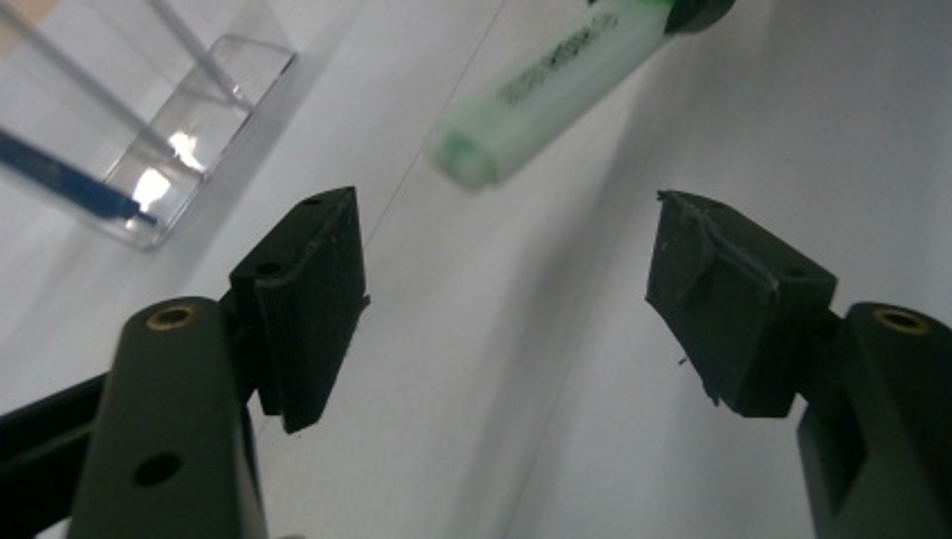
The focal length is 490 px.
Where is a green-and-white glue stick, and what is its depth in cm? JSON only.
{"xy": [501, 126], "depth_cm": 12.5}
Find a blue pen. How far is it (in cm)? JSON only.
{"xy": [106, 203], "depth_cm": 19.8}
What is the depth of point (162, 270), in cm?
21.3
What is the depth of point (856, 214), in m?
0.167
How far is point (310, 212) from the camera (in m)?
0.099
